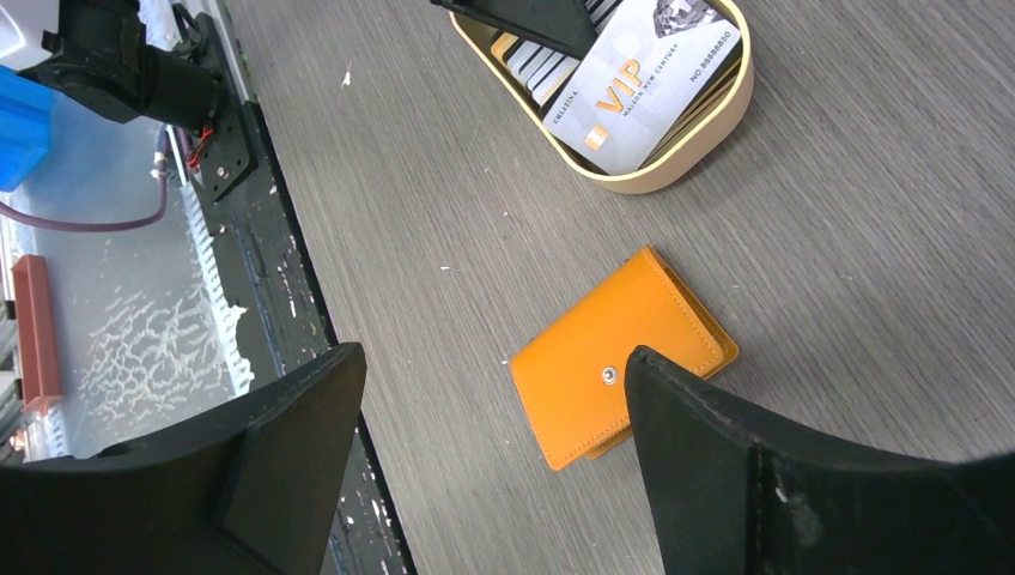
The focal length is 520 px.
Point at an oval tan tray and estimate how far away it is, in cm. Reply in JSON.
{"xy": [639, 182], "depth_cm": 25.7}
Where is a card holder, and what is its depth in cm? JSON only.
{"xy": [639, 310], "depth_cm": 25.7}
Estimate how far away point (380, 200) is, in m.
0.393
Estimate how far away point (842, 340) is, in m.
0.237
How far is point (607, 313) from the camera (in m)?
0.269
